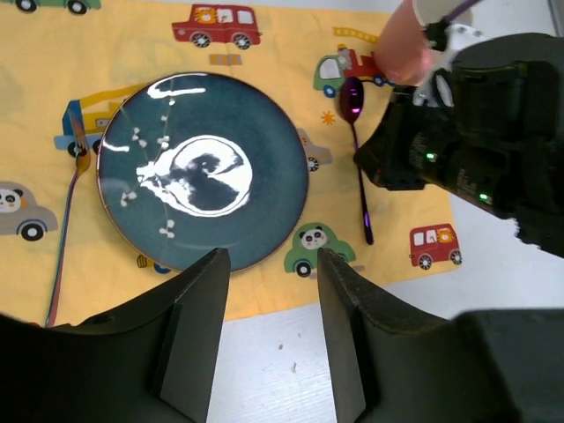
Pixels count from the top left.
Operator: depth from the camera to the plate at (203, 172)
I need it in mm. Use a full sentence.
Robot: The camera is separated from the plate at (203, 172) by 372 mm.
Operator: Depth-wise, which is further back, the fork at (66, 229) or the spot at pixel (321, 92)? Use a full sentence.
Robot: Of the fork at (66, 229) and the spot at pixel (321, 92), the camera is farther from the spot at pixel (321, 92).
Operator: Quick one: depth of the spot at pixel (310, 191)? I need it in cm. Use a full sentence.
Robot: Along the camera's viewing axis, the spot at pixel (310, 191) is 40.9 cm out.
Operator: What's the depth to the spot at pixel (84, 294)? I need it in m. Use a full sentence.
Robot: The spot at pixel (84, 294) appears at a camera distance of 0.330 m.
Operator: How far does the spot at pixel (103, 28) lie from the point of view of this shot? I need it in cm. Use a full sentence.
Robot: The spot at pixel (103, 28) is at a depth of 36.7 cm.
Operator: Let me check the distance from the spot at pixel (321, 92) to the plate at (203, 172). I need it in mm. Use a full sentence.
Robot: The straight-line distance between the spot at pixel (321, 92) and the plate at (203, 172) is 181 mm.
